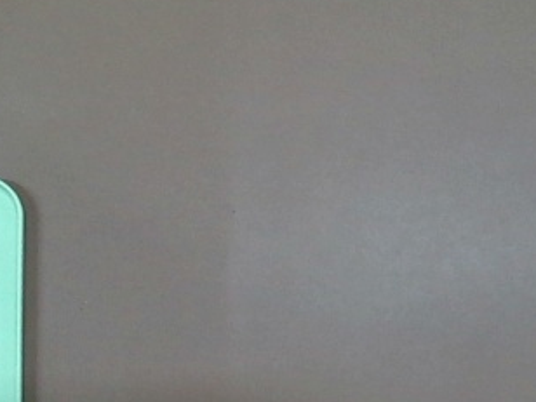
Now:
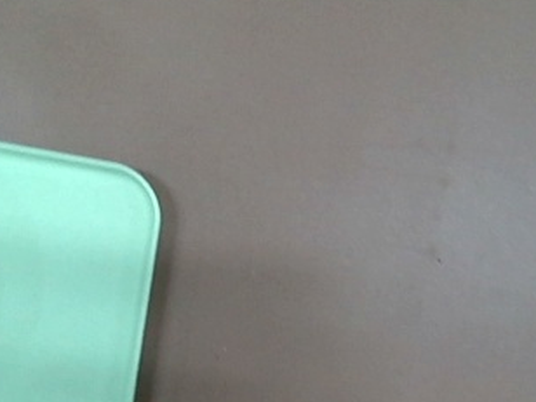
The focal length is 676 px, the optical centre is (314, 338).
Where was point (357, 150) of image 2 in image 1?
[160, 140]
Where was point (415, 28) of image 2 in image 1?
[187, 49]
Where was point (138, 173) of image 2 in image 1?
[3, 180]
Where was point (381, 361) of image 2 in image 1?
[204, 291]
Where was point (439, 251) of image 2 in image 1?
[232, 203]
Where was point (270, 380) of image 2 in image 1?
[124, 318]
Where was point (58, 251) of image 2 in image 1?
out of view
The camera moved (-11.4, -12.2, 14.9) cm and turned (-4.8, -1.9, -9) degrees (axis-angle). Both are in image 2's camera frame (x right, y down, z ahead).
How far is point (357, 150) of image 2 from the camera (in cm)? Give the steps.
Same point in image 1: (160, 140)
Lens distortion: small
With the camera's turn undone = (160, 140) rotated by (4.8, 1.9, 9) degrees = (217, 58)
Parallax in x = 217 - 357 = -140 px
Pixels from centre = 217 - 314 = -97 px
Depth = (focal length · move right - pixels from centre · move ahead) / parallax = (676 · (-11.4) - (-97) · 14.9) / (-140) = (-7706.4 - (-1445.3)) / (-140) = -6261.1 / (-140) = 44.7 cm
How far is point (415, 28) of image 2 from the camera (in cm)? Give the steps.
Same point in image 1: (187, 49)
Lens distortion: small
With the camera's turn undone = (187, 49) rotated by (4.8, 1.9, 9) degrees = (258, -34)
Parallax in x = 258 - 415 = -157 px
Pixels from centre = 258 - 314 = -56 px
Depth = (focal length · move right - pixels from centre · move ahead) / parallax = (676 · (-11.4) - (-56) · 14.9) / (-157) = (-7706.4 - (-834.4)) / (-157) = -6872 / (-157) = 43.8 cm
